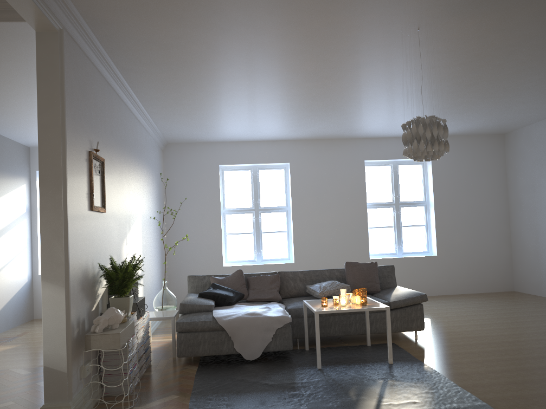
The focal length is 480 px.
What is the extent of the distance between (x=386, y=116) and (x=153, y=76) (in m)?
3.50

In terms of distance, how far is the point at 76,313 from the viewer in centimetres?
331

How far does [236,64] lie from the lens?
4482 millimetres

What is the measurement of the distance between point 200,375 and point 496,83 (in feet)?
14.6

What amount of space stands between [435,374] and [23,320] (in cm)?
620

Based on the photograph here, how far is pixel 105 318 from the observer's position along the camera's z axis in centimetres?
332

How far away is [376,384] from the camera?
12.0 feet

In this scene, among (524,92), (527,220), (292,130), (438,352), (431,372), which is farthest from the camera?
(527,220)

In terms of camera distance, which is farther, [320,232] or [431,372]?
[320,232]

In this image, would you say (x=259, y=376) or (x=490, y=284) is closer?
(x=259, y=376)

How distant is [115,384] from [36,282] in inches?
190

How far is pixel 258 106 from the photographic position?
5.99 meters

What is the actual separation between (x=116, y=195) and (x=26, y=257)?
3.85 m

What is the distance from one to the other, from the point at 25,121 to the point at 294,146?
13.5 feet

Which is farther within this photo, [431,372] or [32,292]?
[32,292]

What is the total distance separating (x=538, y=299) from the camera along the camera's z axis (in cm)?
739

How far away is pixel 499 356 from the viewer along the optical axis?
4.34 m

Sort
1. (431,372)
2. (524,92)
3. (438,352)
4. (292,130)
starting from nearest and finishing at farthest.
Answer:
(431,372), (438,352), (524,92), (292,130)

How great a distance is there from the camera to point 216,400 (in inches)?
137

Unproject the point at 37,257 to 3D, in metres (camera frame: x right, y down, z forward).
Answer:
(-3.83, 0.85, 7.79)

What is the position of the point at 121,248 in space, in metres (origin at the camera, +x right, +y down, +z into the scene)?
(-1.50, 0.44, 4.76)

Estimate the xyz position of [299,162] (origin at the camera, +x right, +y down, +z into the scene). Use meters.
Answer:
(0.46, -0.73, 8.26)

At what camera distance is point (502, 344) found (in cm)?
474
